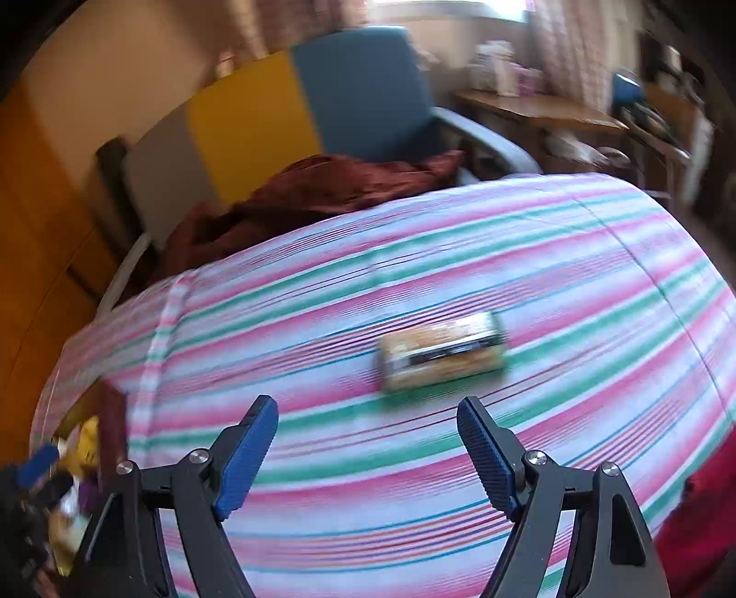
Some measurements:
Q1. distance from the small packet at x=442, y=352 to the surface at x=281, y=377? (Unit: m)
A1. Roughly 0.149 m.

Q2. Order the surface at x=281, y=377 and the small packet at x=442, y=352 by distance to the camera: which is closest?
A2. the small packet at x=442, y=352

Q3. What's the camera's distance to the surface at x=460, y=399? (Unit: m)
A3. The camera is 0.206 m from the surface at x=460, y=399.

